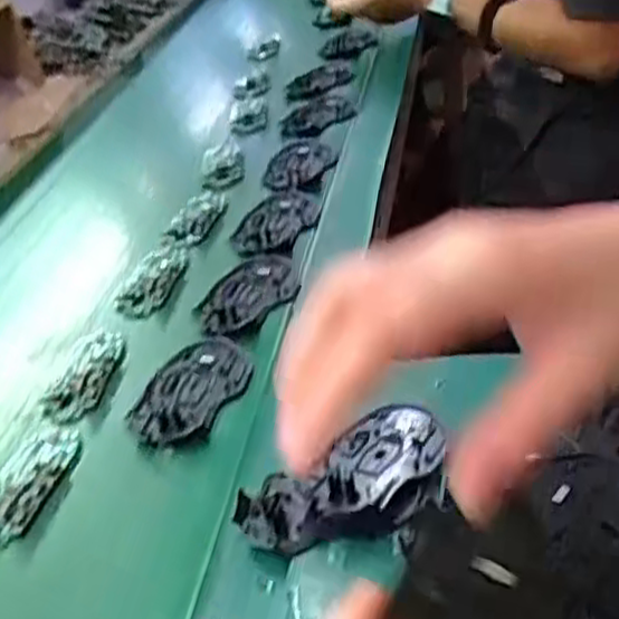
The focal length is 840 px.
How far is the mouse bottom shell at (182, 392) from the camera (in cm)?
62.6
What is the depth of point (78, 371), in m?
0.648
